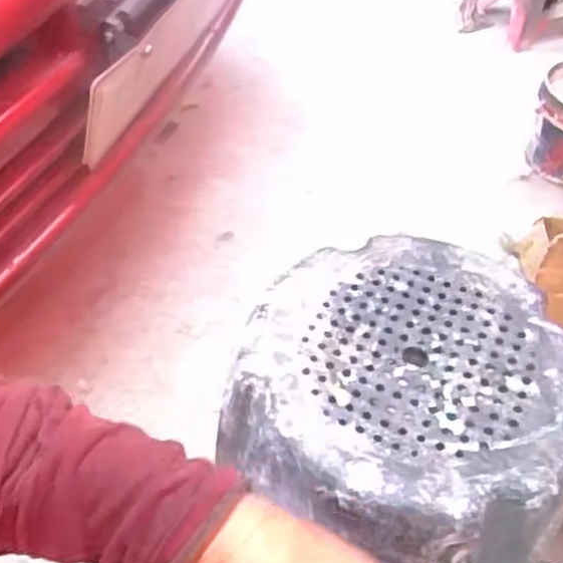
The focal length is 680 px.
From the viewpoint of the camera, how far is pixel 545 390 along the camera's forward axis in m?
0.581

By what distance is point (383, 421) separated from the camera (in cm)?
56.1

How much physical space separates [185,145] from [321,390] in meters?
0.968

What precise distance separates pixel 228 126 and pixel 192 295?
50.6 centimetres

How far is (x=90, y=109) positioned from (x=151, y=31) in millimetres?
118

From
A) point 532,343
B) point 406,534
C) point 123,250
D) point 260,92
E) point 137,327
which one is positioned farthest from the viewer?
point 260,92

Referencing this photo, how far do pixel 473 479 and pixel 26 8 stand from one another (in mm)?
581

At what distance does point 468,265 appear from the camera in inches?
26.61

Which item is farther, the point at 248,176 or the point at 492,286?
the point at 248,176

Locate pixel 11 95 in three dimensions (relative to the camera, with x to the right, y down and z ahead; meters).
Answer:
(-0.262, -0.180, 0.648)

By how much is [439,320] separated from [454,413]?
100mm

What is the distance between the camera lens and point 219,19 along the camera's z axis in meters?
1.034

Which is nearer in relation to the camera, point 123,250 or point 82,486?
point 82,486

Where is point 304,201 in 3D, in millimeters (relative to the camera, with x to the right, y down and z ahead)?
(46, -160, 1342)

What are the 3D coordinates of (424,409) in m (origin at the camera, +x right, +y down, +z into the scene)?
(0.119, 0.107, 0.571)

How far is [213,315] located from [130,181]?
388mm

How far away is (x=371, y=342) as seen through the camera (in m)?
0.620

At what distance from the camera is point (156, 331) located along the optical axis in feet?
3.651

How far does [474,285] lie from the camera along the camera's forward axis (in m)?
0.662

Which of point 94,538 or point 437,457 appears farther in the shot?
point 437,457

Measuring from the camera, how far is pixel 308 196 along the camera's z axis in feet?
4.418

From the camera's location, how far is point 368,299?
0.650m

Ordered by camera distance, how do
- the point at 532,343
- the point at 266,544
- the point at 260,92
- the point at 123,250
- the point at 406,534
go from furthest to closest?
the point at 260,92 → the point at 123,250 → the point at 532,343 → the point at 406,534 → the point at 266,544
